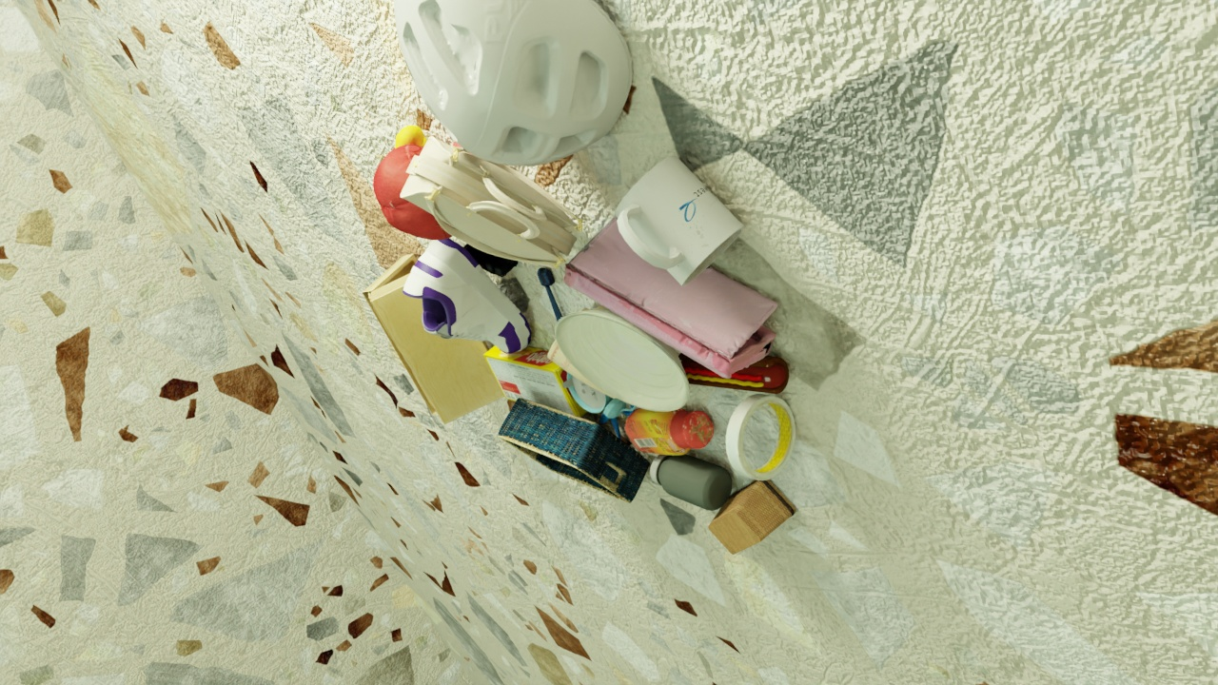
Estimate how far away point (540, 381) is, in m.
1.321
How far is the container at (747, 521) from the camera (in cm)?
111.6
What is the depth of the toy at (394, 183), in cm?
112.3
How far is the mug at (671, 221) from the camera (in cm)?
84.0
